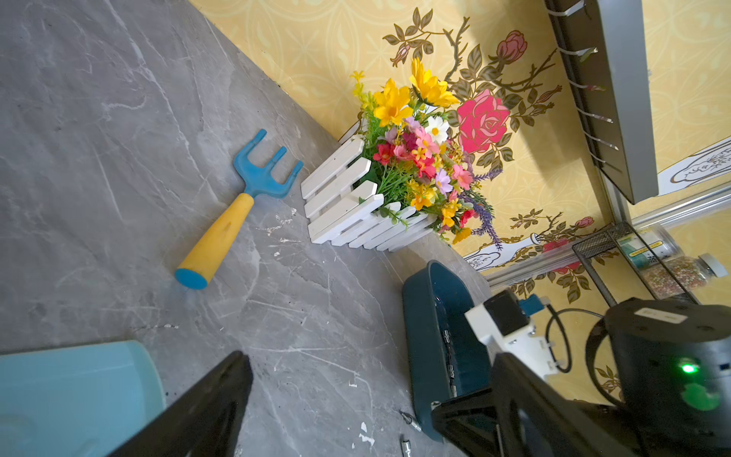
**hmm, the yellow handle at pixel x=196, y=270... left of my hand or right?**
Left

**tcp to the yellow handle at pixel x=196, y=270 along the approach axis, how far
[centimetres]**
9.9 cm

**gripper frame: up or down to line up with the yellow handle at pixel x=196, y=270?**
Down

